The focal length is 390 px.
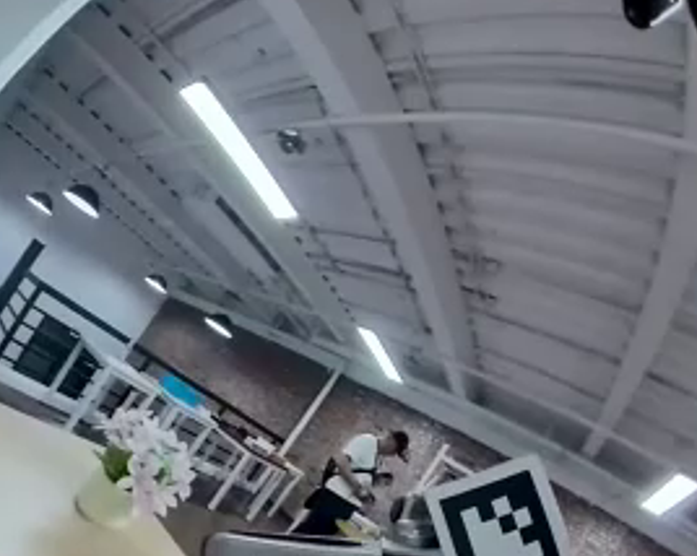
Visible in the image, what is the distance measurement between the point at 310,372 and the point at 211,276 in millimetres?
1729

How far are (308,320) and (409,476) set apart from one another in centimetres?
222.4

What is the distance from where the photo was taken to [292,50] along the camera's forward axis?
7.719ft

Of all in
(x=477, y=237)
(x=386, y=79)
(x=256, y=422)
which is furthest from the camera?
(x=256, y=422)

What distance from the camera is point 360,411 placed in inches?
182.00

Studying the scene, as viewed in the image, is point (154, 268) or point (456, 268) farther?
point (154, 268)

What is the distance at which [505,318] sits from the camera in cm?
358.8

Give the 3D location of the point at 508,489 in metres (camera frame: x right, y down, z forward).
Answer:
(0.084, 0.096, 0.181)

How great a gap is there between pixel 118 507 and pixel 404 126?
2.468m

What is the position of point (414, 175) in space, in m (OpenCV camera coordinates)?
(0.425, -0.646, 2.674)

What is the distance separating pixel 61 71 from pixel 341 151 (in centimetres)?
304.6

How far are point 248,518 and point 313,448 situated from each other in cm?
113.5

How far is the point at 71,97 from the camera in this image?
3.638 m

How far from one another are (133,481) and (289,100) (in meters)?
2.692

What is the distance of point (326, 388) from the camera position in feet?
15.359

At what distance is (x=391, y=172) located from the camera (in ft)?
8.206

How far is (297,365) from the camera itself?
4791 mm

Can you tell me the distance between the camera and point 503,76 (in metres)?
1.980

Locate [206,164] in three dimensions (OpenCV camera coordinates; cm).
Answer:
(-115.4, -102.6, 333.3)

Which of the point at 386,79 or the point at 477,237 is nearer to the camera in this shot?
the point at 386,79

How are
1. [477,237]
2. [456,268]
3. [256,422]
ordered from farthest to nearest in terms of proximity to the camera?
[256,422]
[456,268]
[477,237]

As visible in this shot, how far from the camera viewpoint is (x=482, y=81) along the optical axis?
205.6 centimetres

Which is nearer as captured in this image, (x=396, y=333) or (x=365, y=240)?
(x=365, y=240)
